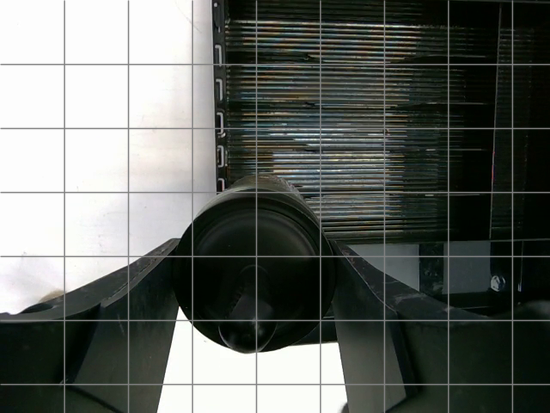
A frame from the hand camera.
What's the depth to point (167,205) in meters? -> Around 0.332 m.
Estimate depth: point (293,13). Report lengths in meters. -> Around 0.319 m.
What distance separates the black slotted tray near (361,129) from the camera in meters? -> Around 0.332 m.
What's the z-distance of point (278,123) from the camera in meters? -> Around 0.326 m.
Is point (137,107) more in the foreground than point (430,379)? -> No.
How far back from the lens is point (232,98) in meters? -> Around 0.321 m.
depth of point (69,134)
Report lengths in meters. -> Around 0.319 m.
